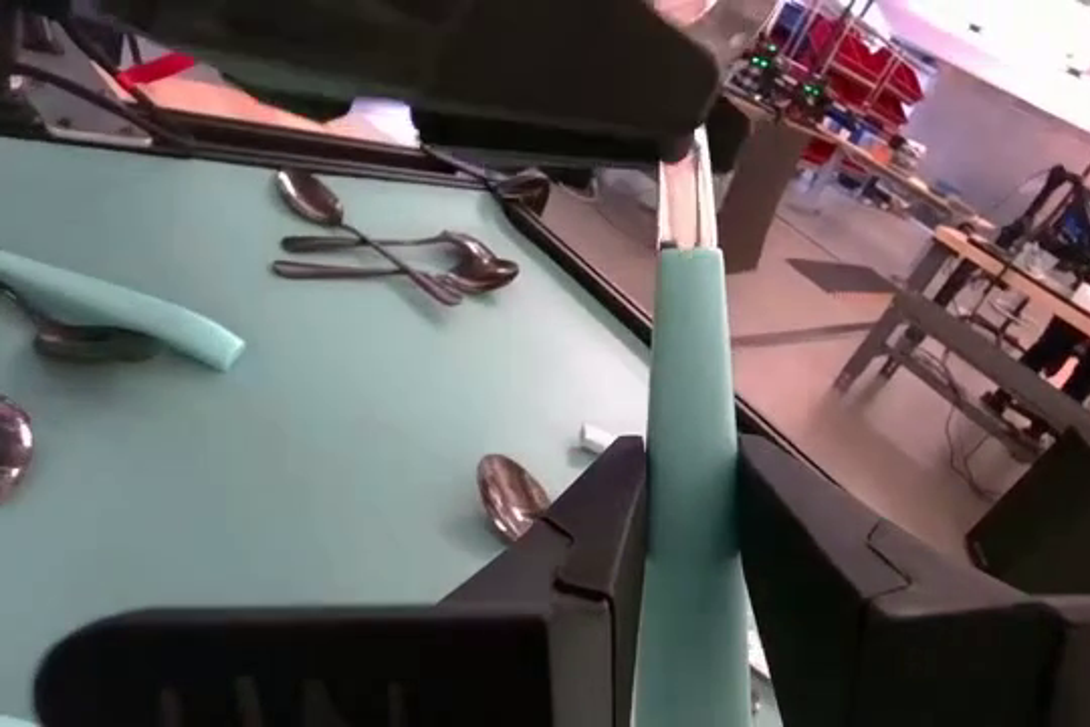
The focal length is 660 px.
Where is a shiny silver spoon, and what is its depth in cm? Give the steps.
Location: (513, 495)
Edges: (487, 511), (527, 471)
Span in pixels = √((527 - 487)² + (511 - 471)²) = 57 px
Real span ≈ 2.7 cm
Distance = focal length · real span / span in pixels = 660 · 2.7 / 57 = 31.3 cm
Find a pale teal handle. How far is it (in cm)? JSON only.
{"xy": [693, 659], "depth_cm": 9.1}
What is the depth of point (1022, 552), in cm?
212.2
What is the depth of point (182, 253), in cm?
37.4
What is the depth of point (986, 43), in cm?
447.9
